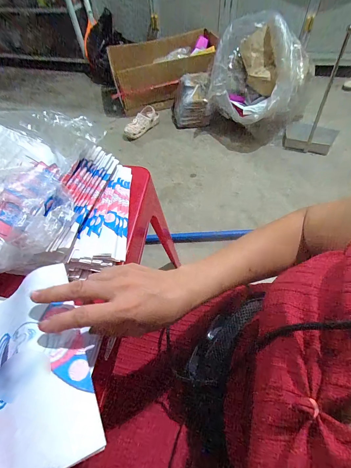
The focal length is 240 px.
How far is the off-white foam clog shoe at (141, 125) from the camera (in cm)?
143.4
